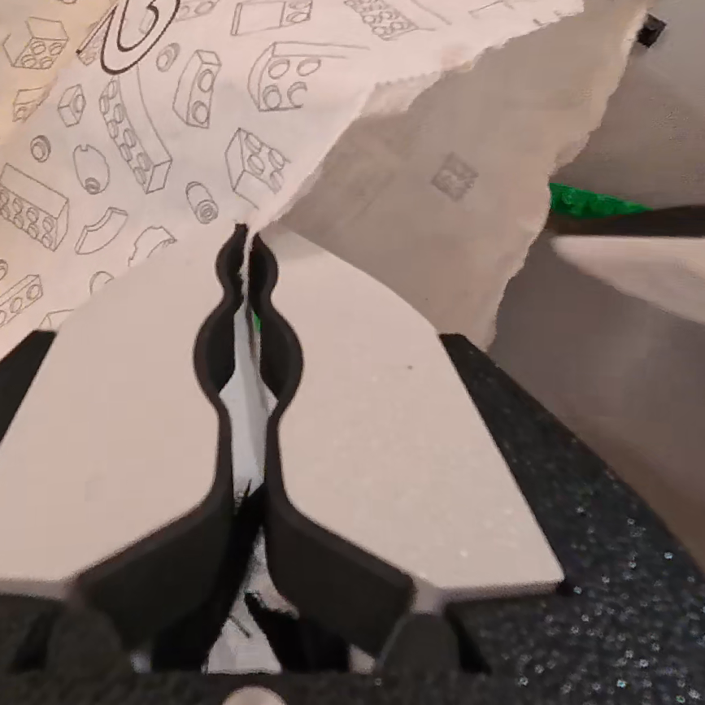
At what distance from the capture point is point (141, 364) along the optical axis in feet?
0.28

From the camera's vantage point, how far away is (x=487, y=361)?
0.315ft

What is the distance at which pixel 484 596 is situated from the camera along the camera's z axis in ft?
0.23

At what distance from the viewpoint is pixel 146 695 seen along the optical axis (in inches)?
2.09

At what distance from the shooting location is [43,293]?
0.18m

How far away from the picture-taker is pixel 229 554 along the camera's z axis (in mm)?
183

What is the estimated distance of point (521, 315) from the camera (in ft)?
0.66

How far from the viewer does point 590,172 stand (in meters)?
0.21
